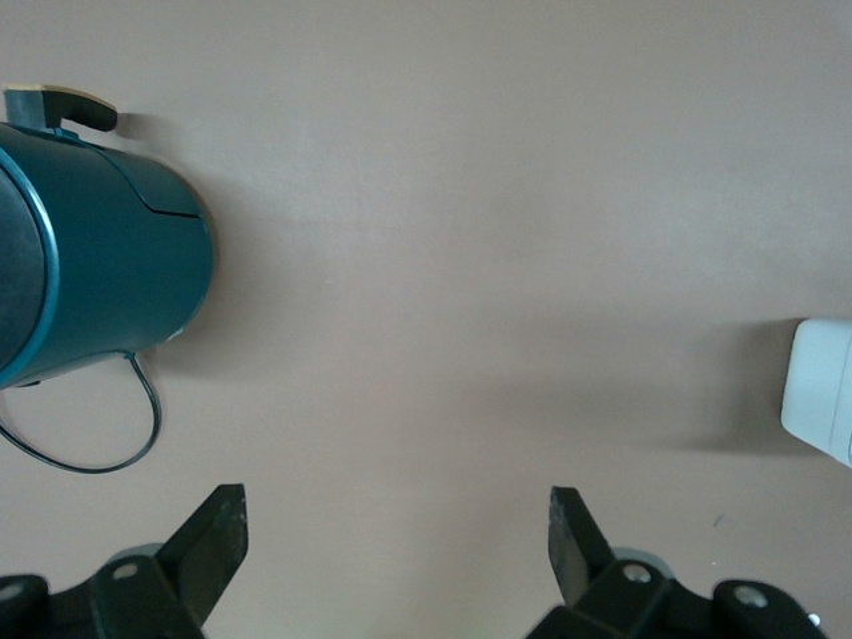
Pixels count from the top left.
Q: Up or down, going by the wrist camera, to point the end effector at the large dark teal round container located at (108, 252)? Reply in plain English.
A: Head up to aim at the large dark teal round container located at (108, 252).
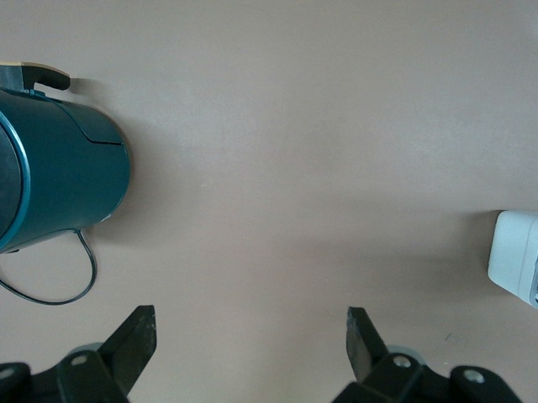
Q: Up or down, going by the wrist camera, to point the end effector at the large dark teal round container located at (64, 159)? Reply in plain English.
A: Head up to aim at the large dark teal round container located at (64, 159).
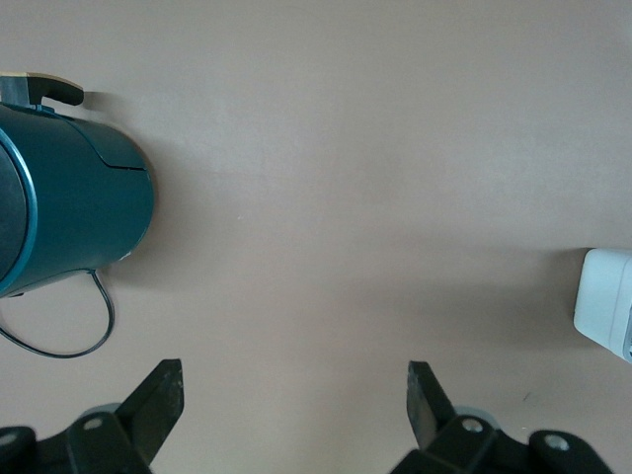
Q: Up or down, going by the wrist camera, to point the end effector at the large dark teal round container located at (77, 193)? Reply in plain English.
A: Head up to aim at the large dark teal round container located at (77, 193).
